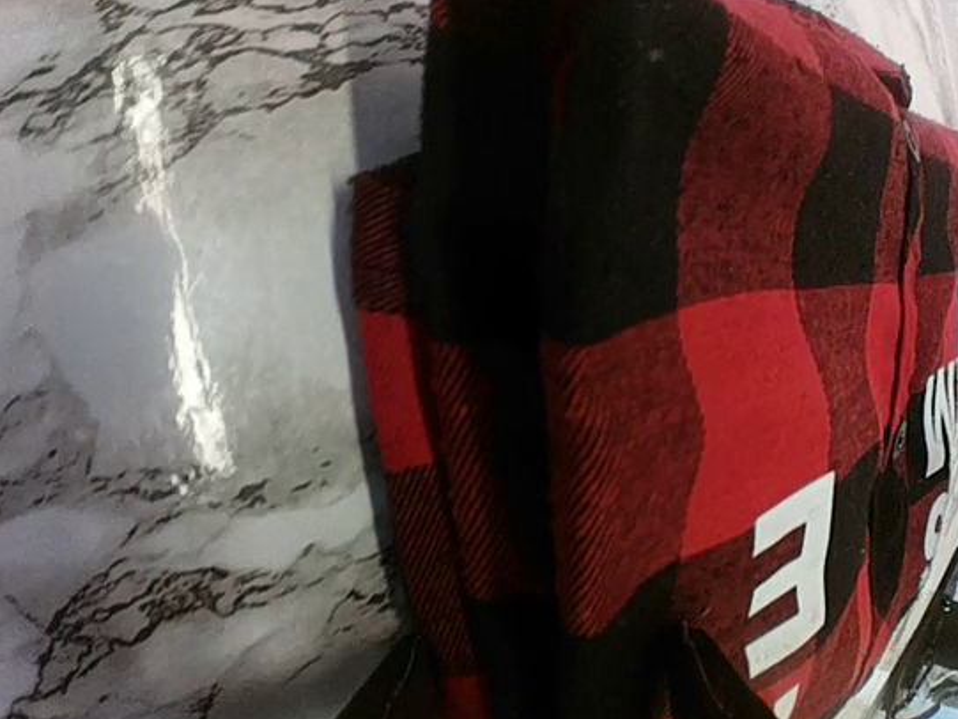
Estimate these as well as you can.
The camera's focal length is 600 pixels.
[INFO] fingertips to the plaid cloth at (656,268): 12 mm right, 67 mm up, 6 mm forward
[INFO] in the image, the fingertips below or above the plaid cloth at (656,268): below
